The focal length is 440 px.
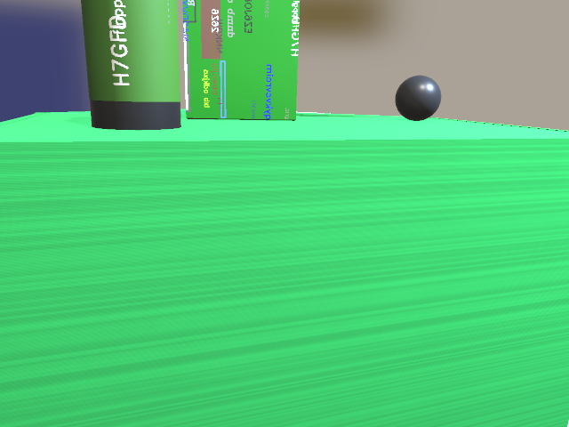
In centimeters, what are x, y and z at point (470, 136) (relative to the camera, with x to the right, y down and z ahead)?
(10.9, -4.5, 26.0)

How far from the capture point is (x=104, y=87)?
0.237 metres

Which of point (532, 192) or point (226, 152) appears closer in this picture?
point (226, 152)

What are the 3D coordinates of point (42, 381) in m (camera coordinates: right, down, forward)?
(-0.112, 0.077, 0.205)

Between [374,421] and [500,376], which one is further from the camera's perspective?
[500,376]

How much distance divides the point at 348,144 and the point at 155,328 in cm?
13.1

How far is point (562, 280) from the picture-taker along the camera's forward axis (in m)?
0.296

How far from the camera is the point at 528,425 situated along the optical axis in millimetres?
324

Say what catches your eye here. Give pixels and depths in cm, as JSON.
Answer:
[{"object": "ball", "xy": [418, 98], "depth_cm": 38.2}]

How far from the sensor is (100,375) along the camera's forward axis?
0.700ft

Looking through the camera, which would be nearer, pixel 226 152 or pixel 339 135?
pixel 226 152

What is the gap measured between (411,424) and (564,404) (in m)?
0.134

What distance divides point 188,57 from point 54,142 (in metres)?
0.179

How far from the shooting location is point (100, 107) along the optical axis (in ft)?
0.791

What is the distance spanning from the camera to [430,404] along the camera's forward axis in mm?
287

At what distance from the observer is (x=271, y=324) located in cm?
23.5

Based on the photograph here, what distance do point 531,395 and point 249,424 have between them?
207 mm

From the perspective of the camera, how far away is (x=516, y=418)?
0.318 m
